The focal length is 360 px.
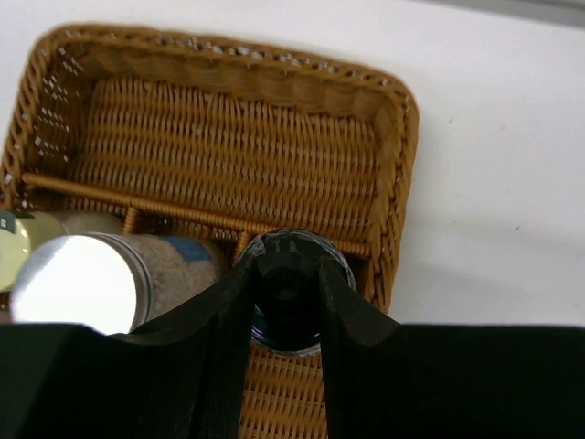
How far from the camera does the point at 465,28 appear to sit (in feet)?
1.04

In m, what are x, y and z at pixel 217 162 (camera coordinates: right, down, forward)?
(-0.071, -0.046, 0.306)

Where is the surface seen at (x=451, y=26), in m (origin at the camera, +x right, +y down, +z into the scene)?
(0.135, -0.171, 0.319)

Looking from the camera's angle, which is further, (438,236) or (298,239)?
(438,236)

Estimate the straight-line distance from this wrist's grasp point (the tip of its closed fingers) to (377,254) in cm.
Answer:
10.7

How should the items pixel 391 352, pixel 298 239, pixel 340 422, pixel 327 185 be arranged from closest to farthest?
pixel 391 352 → pixel 340 422 → pixel 298 239 → pixel 327 185

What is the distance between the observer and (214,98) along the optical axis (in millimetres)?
310

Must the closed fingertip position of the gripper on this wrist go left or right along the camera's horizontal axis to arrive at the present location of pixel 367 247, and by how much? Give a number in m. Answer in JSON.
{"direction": "right", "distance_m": 0.051}

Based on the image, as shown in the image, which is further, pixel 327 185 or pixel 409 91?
pixel 327 185

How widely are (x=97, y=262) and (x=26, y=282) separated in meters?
0.03

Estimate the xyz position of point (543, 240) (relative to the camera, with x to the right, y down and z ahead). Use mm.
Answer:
(201, 19, 294)

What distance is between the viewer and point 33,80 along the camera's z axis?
0.26 meters

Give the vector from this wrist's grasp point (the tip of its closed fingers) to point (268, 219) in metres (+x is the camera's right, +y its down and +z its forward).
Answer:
(-0.021, -0.017, 0.150)

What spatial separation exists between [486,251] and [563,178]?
0.296 ft

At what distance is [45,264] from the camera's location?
153mm

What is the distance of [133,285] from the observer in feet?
0.49

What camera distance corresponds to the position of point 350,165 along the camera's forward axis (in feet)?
0.97

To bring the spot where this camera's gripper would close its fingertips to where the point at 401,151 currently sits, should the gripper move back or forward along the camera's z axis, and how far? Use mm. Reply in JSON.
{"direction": "forward", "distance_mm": 97}

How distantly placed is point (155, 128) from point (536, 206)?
13.01 inches

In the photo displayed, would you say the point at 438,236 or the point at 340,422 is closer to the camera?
the point at 340,422

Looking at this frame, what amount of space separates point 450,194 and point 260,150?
16.4 cm

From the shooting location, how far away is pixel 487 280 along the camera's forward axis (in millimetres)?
293

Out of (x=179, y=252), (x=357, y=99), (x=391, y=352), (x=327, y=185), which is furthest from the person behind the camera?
(x=327, y=185)

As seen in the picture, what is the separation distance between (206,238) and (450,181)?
21.1 cm

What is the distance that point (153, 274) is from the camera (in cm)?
16.5

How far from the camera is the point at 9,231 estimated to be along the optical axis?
0.20 meters

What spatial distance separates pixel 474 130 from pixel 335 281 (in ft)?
0.85
